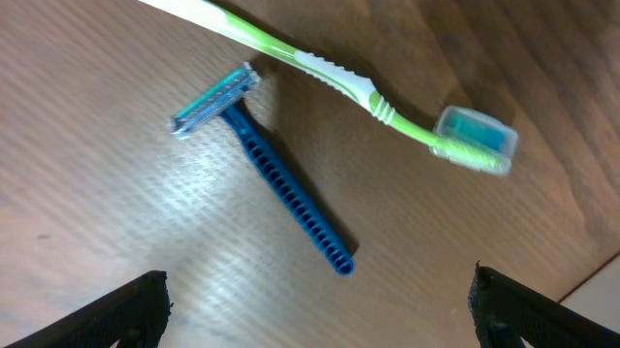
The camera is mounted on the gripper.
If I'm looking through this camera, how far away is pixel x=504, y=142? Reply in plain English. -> The image puts pixel x=504, y=142 at a depth of 14.7 centimeters.
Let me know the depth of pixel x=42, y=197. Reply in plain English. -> The scene depth at pixel x=42, y=197 is 16.3 centimeters.
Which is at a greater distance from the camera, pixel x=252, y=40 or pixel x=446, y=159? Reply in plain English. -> Ranking pixel x=252, y=40 and pixel x=446, y=159 by depth, the farther comes out as pixel x=446, y=159.
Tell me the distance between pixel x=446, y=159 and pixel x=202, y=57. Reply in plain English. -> A string stretched from pixel x=446, y=159 to pixel x=202, y=57 would measure 12.7 centimeters.
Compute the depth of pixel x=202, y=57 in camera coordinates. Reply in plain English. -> The distance between the lens and pixel x=202, y=57 is 14.2 centimeters.
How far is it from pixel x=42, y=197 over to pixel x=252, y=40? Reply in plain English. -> Pixel x=252, y=40 lies at a distance from pixel x=42, y=197 of about 13.7 centimeters.
